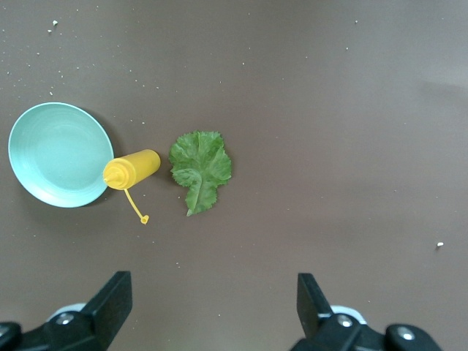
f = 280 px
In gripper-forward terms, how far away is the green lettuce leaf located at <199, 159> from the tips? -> 38.2 centimetres
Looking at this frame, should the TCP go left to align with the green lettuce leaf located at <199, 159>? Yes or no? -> yes
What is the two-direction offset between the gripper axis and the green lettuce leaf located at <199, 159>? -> left by 5.5 centimetres, up by 5.0 centimetres
